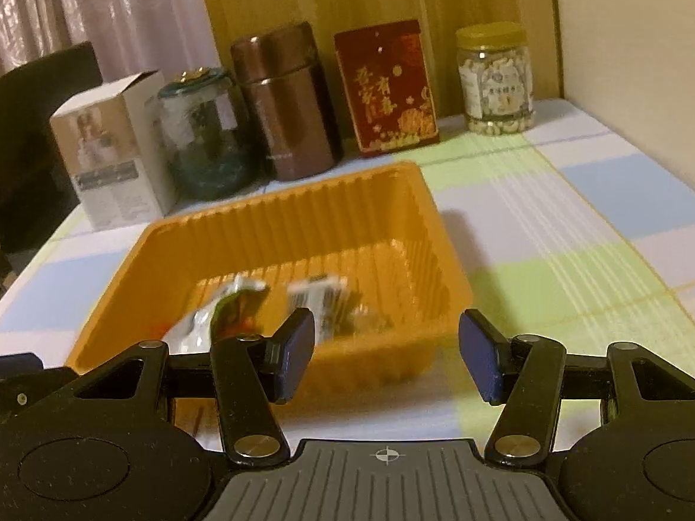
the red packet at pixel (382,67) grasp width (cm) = 10
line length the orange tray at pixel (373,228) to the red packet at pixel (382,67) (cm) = 22
